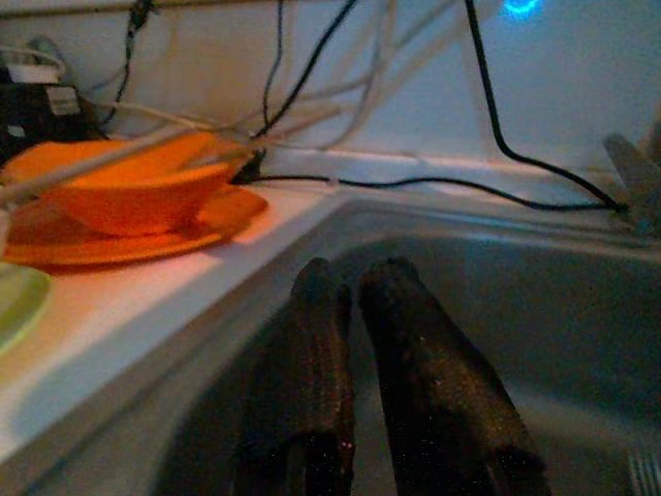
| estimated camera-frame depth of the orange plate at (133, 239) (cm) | 32 |
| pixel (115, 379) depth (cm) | 18 |
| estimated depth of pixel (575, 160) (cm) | 39 |
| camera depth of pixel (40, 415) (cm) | 17 |
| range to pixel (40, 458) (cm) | 15 |
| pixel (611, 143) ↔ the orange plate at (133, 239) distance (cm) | 37 |
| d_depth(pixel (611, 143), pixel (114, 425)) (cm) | 15 |
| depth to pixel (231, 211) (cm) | 36 |
